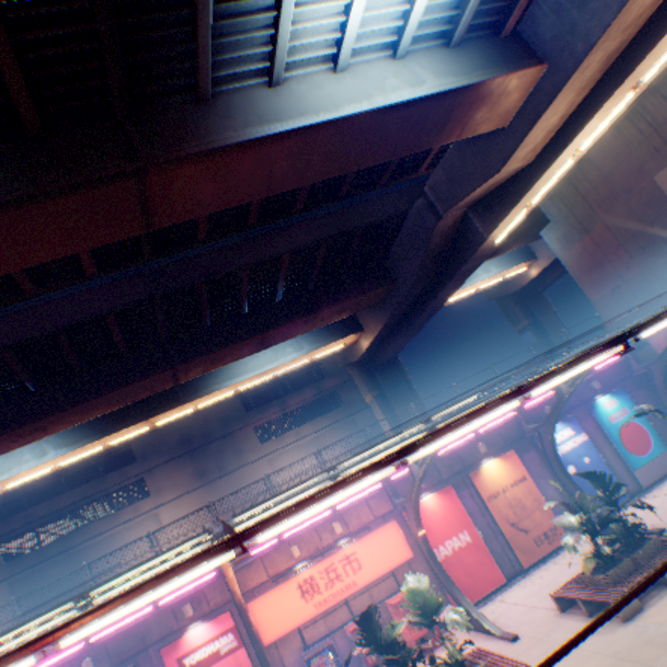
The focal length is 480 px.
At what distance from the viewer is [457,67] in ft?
43.9

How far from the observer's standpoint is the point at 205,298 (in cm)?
1873

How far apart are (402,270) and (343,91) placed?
12.0m

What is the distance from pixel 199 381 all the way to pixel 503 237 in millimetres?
15990

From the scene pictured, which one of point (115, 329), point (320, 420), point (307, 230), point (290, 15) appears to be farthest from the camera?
point (320, 420)

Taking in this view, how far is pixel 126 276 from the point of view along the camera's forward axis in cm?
1696

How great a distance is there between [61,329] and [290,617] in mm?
13104

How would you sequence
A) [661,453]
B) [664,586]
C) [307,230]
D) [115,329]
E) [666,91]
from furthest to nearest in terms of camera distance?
1. [661,453]
2. [666,91]
3. [307,230]
4. [115,329]
5. [664,586]

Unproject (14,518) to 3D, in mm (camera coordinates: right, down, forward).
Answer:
(-23874, 13799, 33243)

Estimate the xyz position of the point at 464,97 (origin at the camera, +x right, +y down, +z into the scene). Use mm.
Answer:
(3345, -6143, 13542)

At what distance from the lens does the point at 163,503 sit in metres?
36.3

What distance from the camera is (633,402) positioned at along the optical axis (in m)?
25.0

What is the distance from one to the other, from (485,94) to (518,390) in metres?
9.73

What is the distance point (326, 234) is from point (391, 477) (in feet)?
33.3

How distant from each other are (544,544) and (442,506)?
464 cm

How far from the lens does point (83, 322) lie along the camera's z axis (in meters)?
16.0

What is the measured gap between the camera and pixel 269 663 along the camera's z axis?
49.8 ft

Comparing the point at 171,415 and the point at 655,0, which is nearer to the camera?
the point at 655,0

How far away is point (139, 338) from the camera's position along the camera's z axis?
63.0 feet

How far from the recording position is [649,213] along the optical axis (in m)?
23.6

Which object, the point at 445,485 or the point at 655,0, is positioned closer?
the point at 655,0

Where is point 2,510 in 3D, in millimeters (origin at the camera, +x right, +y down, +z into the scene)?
(-25461, 13602, 34133)

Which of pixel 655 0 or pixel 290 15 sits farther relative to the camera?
pixel 655 0
